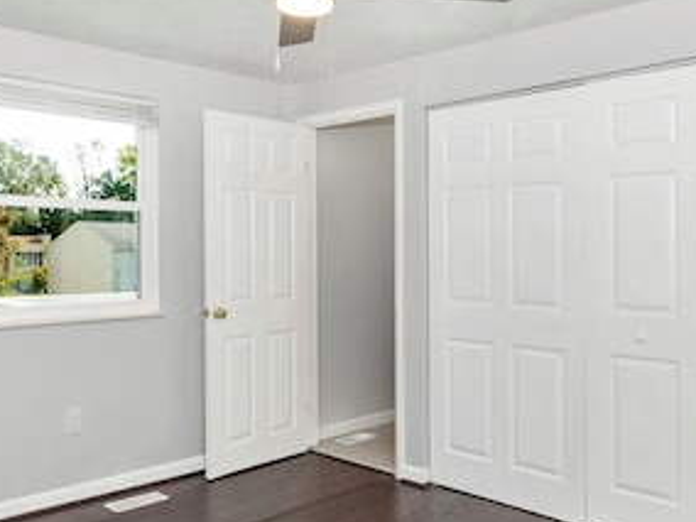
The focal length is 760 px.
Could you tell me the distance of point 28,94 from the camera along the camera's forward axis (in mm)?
3747

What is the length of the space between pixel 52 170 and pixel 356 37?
5.54 ft

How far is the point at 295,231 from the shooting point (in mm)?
4685

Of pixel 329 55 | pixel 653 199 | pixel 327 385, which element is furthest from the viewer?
pixel 327 385

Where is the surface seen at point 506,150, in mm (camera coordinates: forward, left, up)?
(3841, -791, 551)

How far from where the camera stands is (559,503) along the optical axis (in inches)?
143

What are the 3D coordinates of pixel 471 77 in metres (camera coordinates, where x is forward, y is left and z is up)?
(3.94, -0.63, 0.94)

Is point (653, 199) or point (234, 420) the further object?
point (234, 420)

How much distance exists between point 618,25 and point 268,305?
2400 mm

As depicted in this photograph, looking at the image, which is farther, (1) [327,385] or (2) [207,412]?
(1) [327,385]

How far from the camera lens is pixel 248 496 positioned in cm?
397

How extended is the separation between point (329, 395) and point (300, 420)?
1.40ft

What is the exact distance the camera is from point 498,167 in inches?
152

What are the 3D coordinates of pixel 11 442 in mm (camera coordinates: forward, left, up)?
(3635, 1639, -883)

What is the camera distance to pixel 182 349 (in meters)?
4.36

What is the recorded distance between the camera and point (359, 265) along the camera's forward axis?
5.35m

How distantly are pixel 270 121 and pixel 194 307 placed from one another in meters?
1.20

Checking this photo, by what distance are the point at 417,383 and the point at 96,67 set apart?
241 cm

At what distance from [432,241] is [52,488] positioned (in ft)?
7.73

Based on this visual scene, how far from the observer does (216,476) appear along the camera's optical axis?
167 inches

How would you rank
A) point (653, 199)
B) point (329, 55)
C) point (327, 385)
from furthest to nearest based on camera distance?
point (327, 385), point (329, 55), point (653, 199)

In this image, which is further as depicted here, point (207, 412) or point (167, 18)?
point (207, 412)

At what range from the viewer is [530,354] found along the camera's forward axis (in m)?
3.77
